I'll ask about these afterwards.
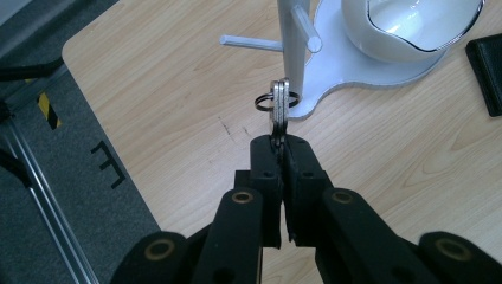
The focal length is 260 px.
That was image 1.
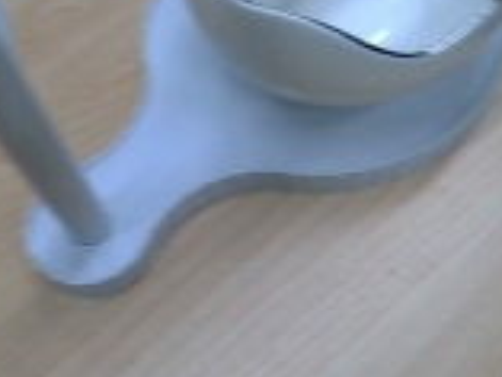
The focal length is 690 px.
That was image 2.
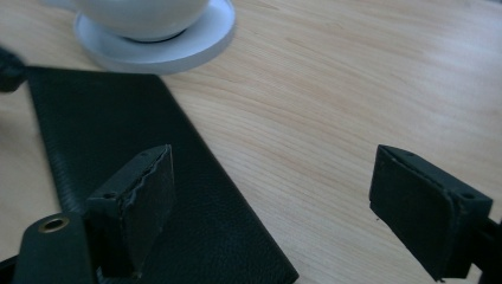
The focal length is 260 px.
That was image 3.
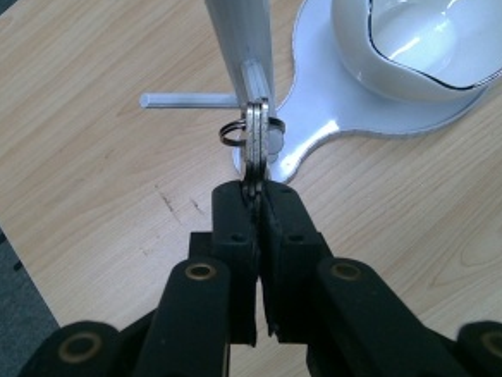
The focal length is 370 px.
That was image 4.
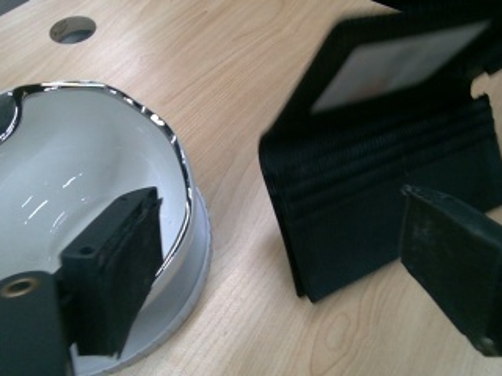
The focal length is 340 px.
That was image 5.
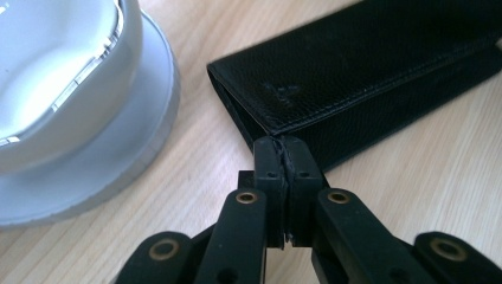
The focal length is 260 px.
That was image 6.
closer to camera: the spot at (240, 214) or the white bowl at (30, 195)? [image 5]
white bowl at (30, 195)

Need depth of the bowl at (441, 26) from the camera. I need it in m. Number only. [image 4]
0.320

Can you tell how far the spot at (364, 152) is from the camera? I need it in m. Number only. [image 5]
0.214

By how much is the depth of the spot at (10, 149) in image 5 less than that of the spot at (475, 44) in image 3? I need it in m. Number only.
0.119

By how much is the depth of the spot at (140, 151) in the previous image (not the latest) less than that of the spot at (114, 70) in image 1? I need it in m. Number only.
0.164

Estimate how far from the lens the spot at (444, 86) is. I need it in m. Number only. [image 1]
0.308

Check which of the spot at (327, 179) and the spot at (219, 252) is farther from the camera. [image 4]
spot at (327, 179)

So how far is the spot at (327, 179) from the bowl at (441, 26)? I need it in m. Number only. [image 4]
0.154

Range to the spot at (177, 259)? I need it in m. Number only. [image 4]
0.320

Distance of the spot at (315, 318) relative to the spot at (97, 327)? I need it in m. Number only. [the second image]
0.090

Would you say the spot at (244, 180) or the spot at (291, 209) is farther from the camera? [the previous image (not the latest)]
spot at (244, 180)

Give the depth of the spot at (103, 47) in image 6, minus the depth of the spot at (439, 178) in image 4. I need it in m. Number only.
-0.214

